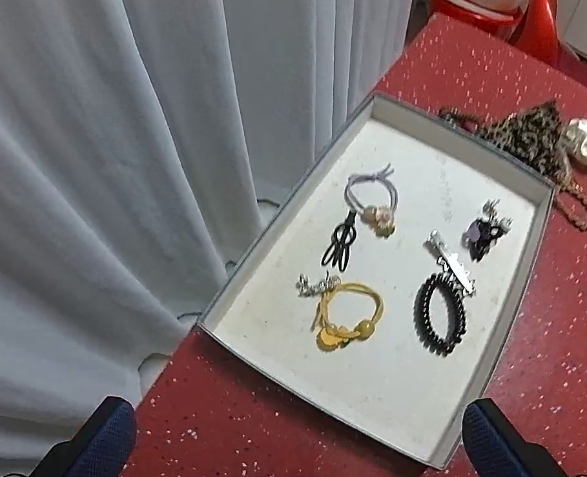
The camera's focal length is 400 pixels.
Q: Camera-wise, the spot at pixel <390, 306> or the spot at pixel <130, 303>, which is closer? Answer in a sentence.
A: From the camera's viewpoint, the closer of the spot at pixel <390, 306> and the spot at pixel <130, 303> is the spot at pixel <390, 306>.
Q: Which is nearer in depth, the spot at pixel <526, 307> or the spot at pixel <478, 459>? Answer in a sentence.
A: Of the two, the spot at pixel <526, 307> and the spot at pixel <478, 459>, the one nearest the camera is the spot at pixel <478, 459>.
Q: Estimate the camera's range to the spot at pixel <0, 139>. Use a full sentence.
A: The distance from the camera to the spot at pixel <0, 139> comes out to 258 mm.
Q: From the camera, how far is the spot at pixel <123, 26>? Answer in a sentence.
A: Along the camera's viewing axis, the spot at pixel <123, 26> is 310 mm out.
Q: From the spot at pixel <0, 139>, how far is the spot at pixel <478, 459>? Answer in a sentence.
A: A straight line from the spot at pixel <0, 139> to the spot at pixel <478, 459> would be 369 mm long.
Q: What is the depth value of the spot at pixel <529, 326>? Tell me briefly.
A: The spot at pixel <529, 326> sits 304 mm from the camera.
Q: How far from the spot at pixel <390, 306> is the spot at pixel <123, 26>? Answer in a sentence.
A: The 3D distance between the spot at pixel <123, 26> and the spot at pixel <390, 306> comes to 349 mm.
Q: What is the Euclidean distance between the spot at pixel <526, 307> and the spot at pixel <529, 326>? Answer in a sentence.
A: From the spot at pixel <526, 307> to the spot at pixel <529, 326> it is 18 mm.
